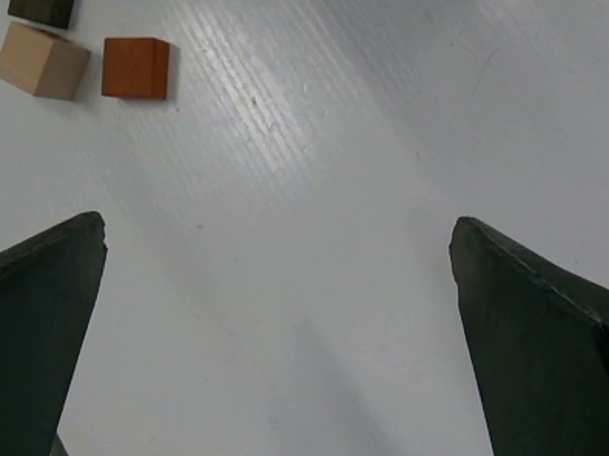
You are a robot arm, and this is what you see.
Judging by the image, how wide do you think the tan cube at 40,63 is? 40 millimeters
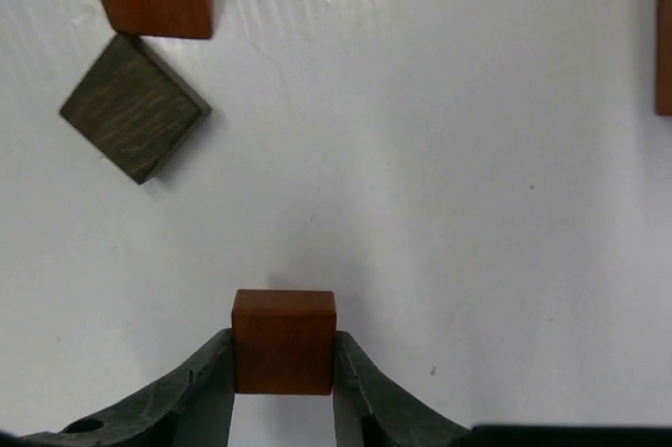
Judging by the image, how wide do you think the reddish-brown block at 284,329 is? 29 millimeters
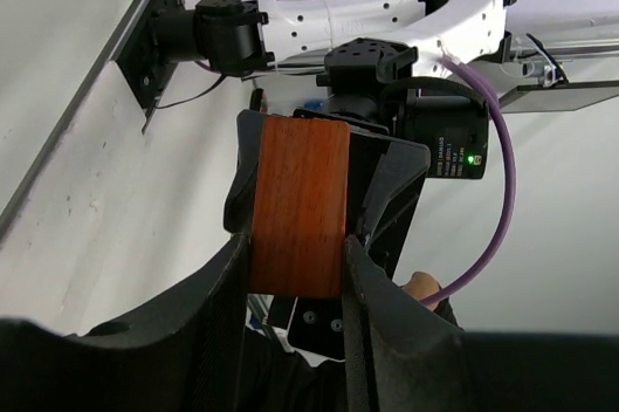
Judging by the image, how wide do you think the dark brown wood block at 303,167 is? 28 millimeters
